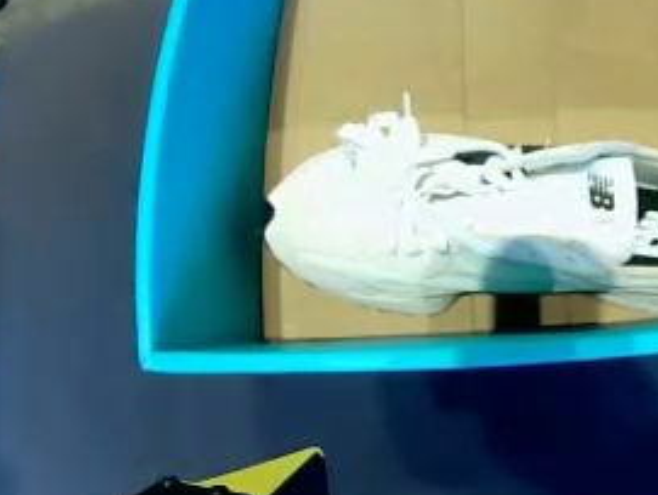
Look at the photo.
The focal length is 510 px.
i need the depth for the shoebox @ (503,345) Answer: 18.3 cm
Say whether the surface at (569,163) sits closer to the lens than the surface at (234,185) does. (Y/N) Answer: Y
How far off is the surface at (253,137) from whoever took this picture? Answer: 35.3 cm
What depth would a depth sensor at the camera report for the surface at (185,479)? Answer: 36.5 cm
